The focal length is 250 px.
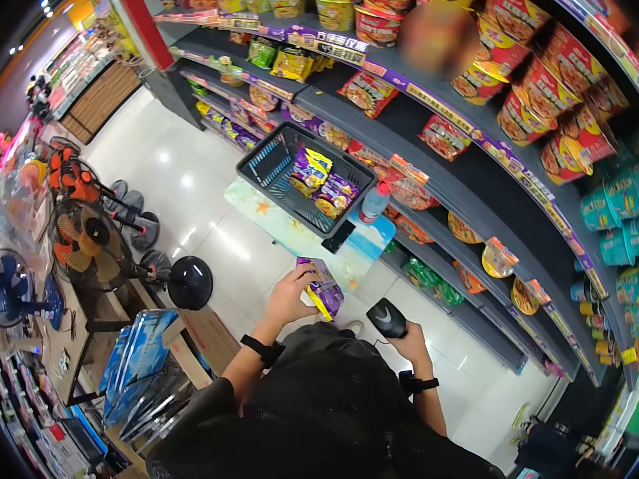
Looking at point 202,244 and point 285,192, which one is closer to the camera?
point 285,192

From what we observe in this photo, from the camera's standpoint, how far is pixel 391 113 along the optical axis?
72.0 centimetres

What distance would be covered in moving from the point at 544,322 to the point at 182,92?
2.58m

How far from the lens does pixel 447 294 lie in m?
1.19

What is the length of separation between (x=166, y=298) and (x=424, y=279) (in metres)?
1.64

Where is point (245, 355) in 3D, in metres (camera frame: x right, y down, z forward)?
(-0.146, 0.225, 0.426)

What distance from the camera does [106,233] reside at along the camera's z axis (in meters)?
0.62

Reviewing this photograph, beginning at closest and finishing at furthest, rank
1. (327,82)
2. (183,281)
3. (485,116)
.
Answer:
1. (485,116)
2. (327,82)
3. (183,281)

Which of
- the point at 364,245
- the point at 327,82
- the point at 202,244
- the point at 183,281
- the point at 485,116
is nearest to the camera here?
the point at 485,116

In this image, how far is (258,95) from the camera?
970 mm

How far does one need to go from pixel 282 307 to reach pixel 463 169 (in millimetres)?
665

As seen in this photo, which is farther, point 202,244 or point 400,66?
point 202,244

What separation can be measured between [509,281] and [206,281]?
1.68 m

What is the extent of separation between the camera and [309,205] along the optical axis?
3.579 ft

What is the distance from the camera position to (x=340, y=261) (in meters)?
1.03

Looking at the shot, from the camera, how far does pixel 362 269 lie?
1.01 meters

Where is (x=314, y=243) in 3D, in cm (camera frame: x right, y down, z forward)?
(-2.3, 1.7, 103.5)

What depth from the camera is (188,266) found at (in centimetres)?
165.9

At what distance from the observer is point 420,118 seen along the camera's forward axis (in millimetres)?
693

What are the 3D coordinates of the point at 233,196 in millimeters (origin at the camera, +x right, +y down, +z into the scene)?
(-414, -208, 1112)

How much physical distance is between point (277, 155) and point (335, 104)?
1.209 feet

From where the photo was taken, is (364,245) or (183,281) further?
(183,281)

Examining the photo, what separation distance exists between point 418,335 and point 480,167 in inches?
21.39
